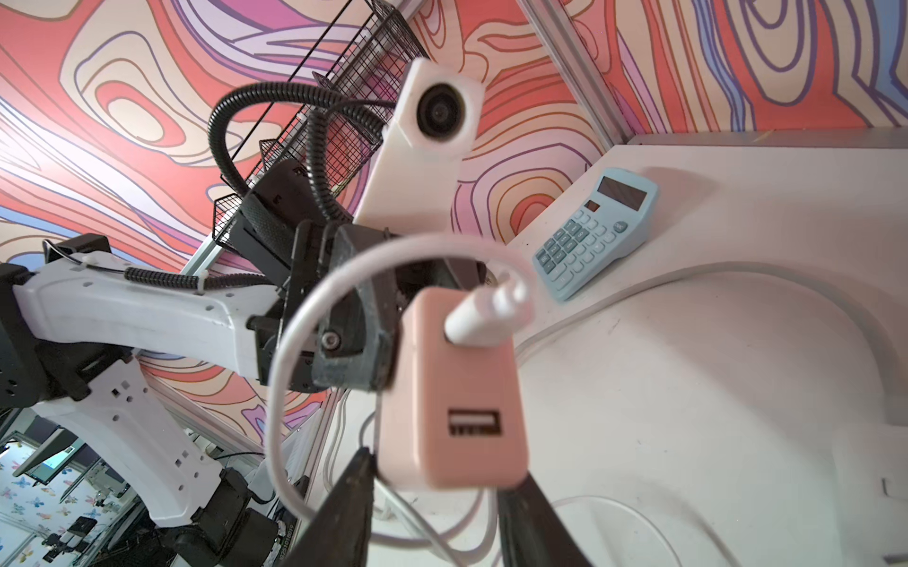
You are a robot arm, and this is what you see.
I can touch the pink charger with my fingertips by moving 2mm right, 31mm up and 13mm back.
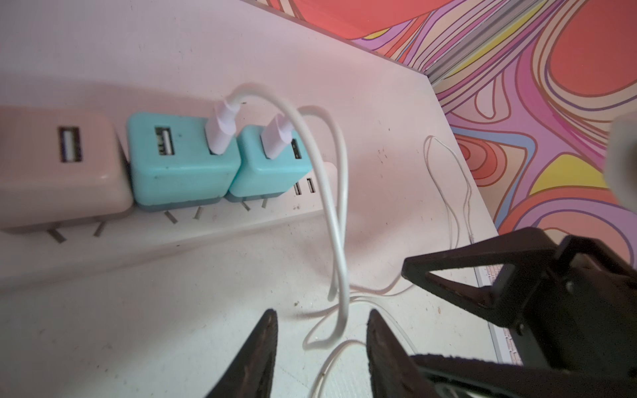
I can touch the teal charger block at 186,178 with my fingertips by moving 57mm left, 51mm up and 26mm forward.
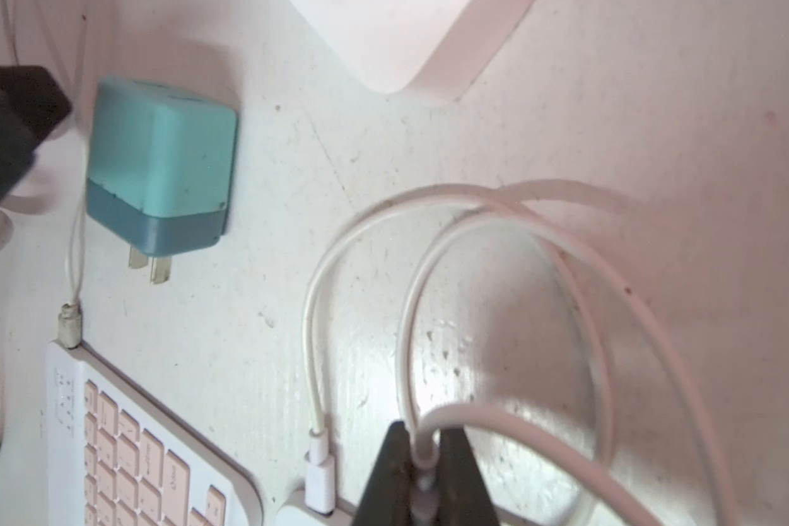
I can touch the small white connector at 321,462 with my fingertips by moving 36mm left, 43mm down and 24mm forward.
